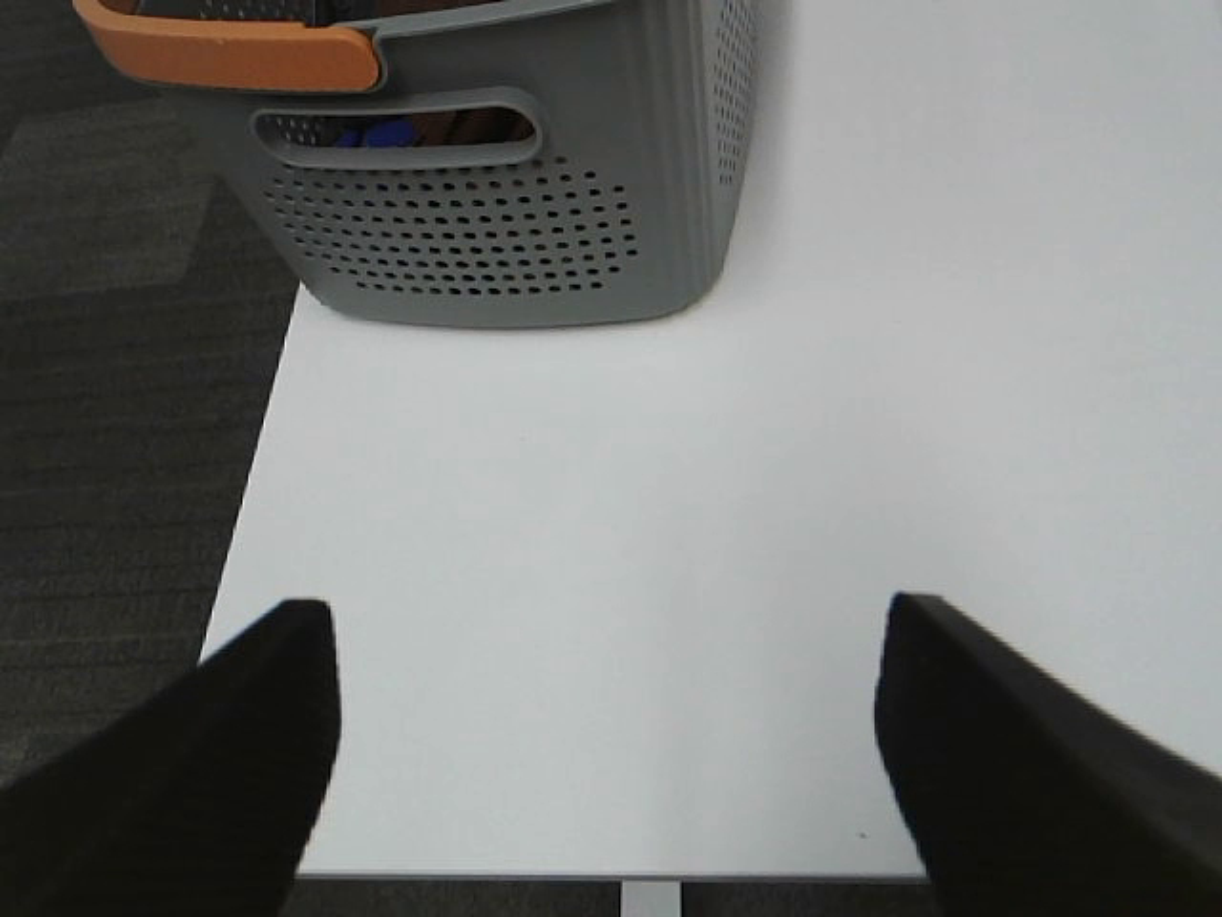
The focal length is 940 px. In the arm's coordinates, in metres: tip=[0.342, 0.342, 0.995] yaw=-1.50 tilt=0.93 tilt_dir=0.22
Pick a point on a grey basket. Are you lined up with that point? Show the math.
Grey basket: at (506, 213)
Where the gripper would land if it went straight down: (737, 883)
Error right in the picture: about -0.079 m
Error up in the picture: about 0.264 m
Picture right, in the arm's axes = (cos(yaw), sin(yaw)) = (cos(-1.50), sin(-1.50)) = (0.071, -0.997)
Picture up, in the arm's axes = (-sin(yaw), cos(yaw)) = (0.997, 0.071)
Move = error right * picture right + error up * picture up = -0.079 * (0.071, -0.997) + 0.264 * (0.997, 0.071) = (0.258, 0.098) m
Goal = tip + move = (0.342, 0.342) + (0.258, 0.098) = (0.600, 0.440) m
Distance to move = sqrt(0.258^2 + 0.098^2) = 0.276 m
Lined up (within 0.02 m)? 0.276 >= 0.02, so no
